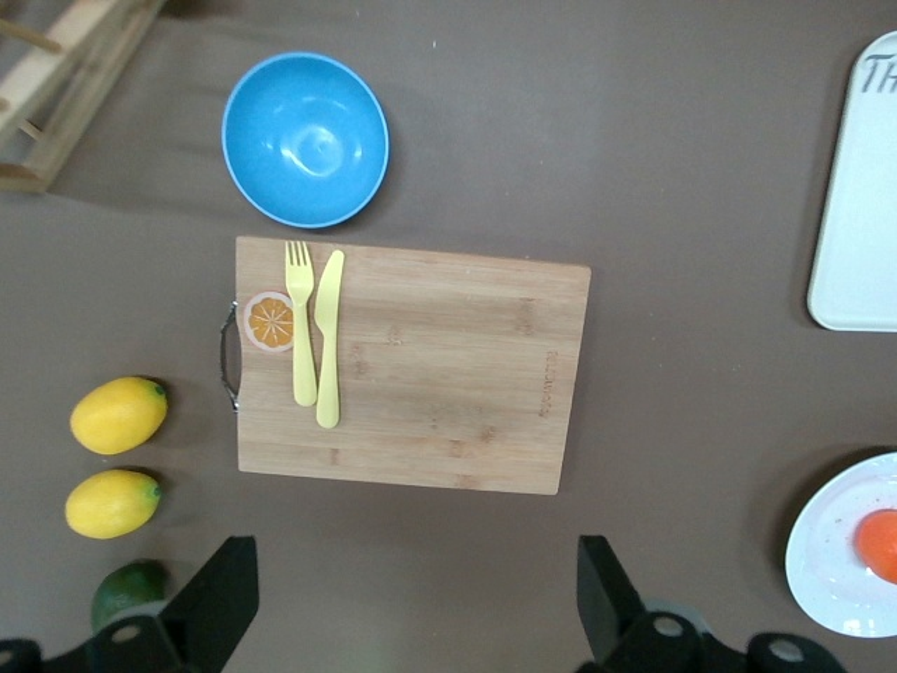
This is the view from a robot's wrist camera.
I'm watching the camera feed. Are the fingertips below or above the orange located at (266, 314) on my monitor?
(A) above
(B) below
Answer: B
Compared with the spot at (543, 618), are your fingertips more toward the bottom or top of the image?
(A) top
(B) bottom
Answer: A
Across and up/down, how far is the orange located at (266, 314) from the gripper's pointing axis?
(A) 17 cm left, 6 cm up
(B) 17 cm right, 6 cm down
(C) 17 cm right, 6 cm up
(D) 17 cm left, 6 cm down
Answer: A
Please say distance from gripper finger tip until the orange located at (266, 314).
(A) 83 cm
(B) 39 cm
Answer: B
